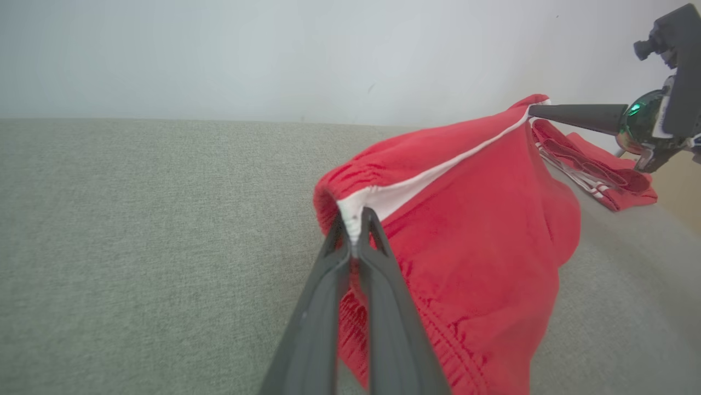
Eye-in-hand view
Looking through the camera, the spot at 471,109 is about 63.3cm away.
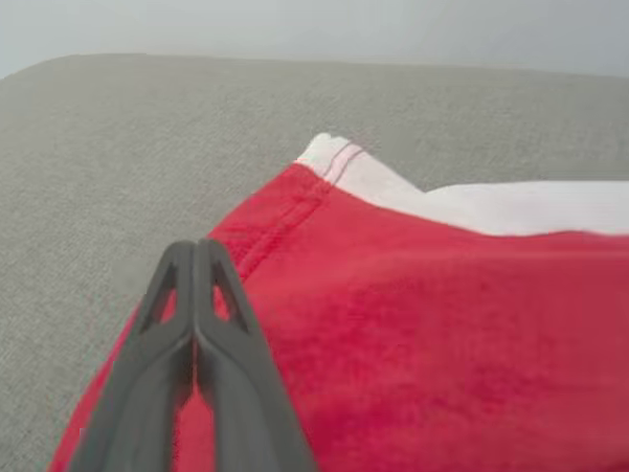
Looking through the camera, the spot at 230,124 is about 32.0cm away.
